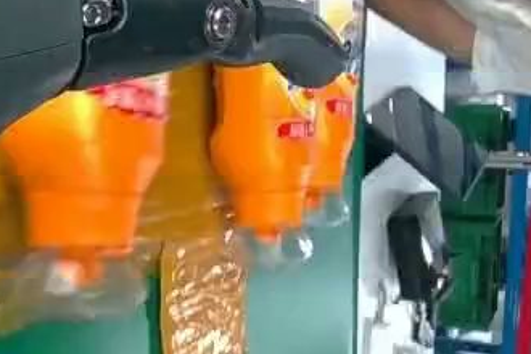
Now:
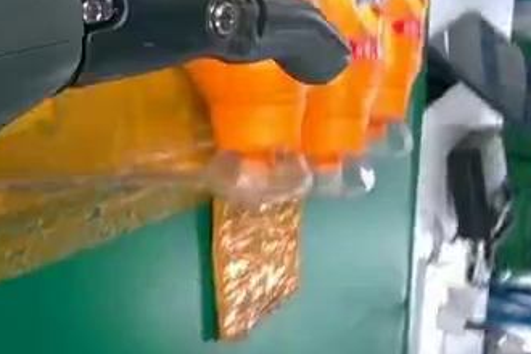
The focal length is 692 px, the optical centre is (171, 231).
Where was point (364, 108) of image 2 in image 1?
[301, 183]
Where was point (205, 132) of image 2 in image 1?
[154, 208]
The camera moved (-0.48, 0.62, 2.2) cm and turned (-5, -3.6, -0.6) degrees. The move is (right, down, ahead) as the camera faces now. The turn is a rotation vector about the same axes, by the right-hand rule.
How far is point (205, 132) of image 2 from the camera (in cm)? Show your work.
Same point in image 1: (154, 208)
Lens distortion: small
Corrected for the turn = (154, 208) rotated by (5, 3.6, 0.6) degrees = (198, 147)
Disparity in y = 147 − 132 = 15 px
Pixels from centre = 147 − 231 = -84 px
Depth = (focal length × move down − pixels from centre × move ahead) ÷ disparity = (692 × 0.62 − (-84) × 2.2) ÷ 15 = (429.04 − (-184.8)) ÷ 15 = 613.84 ÷ 15 = 40.9 cm
